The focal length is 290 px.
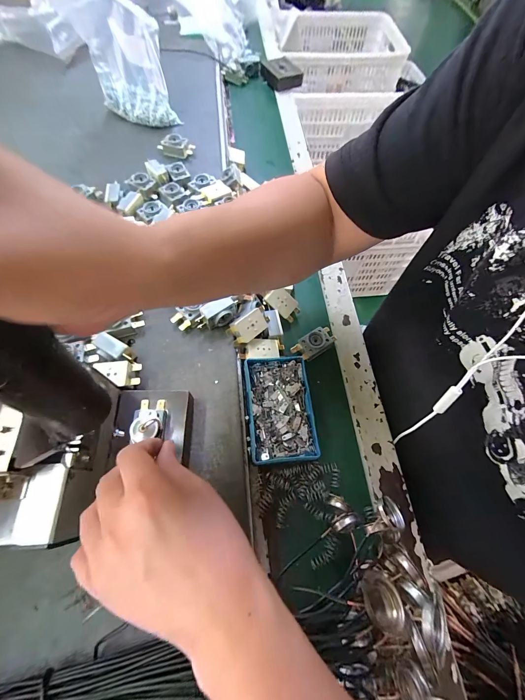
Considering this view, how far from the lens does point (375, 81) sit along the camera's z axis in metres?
1.129

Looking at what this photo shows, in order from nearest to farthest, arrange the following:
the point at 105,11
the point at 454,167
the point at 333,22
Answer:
the point at 454,167 < the point at 105,11 < the point at 333,22

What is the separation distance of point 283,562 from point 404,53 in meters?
1.616

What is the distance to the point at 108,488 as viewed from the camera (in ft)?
0.636

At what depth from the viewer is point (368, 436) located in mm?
332

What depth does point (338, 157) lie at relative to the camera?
0.818 ft

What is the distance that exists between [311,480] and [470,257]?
24.8cm

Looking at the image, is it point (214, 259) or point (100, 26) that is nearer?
point (214, 259)

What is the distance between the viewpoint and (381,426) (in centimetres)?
33.6

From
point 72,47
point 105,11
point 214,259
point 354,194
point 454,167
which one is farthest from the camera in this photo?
point 72,47

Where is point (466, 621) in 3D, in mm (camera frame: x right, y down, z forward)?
(343, 457, 493)

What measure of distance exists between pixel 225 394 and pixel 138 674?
21.7 cm

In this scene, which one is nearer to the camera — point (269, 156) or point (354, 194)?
point (354, 194)

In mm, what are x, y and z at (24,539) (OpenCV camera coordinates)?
(-154, 123, 190)

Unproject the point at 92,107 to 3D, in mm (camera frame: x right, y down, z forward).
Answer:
(-299, -426, 516)

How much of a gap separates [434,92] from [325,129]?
3.198ft

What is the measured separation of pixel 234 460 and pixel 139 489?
0.414 feet

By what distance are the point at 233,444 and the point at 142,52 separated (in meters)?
0.599

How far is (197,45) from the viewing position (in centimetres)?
60.8

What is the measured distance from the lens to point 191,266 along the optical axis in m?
0.155

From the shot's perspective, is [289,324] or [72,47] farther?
[72,47]

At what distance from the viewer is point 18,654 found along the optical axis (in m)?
0.226

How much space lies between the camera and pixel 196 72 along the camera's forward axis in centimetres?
64.0
